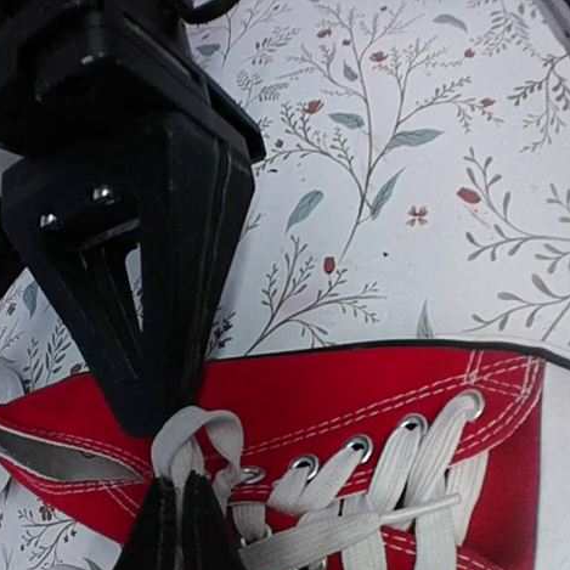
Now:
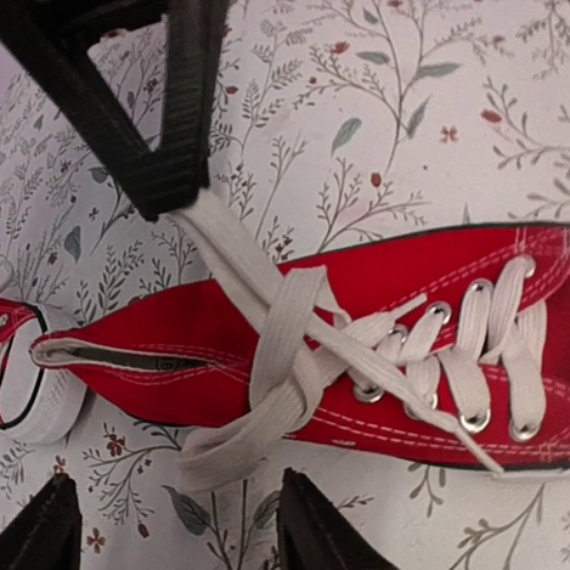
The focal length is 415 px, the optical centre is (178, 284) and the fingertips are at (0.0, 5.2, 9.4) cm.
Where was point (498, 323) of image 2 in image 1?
[422, 478]
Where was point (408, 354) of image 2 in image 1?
[309, 500]
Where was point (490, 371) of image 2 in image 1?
[395, 540]
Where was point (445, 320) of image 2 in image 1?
[363, 459]
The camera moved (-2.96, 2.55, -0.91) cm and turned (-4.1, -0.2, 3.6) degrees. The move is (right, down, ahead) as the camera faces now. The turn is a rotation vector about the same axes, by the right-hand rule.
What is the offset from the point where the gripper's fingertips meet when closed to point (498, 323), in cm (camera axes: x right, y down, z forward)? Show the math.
Match in image 1: (422, 478)
Lens distortion: too large to triangulate
Estimated depth ≈ 9.1 cm
Right of the camera ≈ 8.9 cm
Down from the camera ≈ 1.1 cm
Offset = (right, down, depth) - fingertips = (8.9, 1.1, 9.1) - (0.0, 5.2, 9.4) = (8.9, -4.1, -0.3) cm
Between the fingers? no
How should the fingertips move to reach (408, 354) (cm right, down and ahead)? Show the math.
Match in image 1: (309, 500)
Lens distortion: too large to triangulate
Estimated depth ≈ 10.7 cm
Right of the camera ≈ 6.7 cm
Down from the camera ≈ 2.0 cm
Offset = (right, down, depth) - fingertips = (6.7, 2.0, 10.7) - (0.0, 5.2, 9.4) = (6.7, -3.2, 1.3) cm
Between the fingers? no
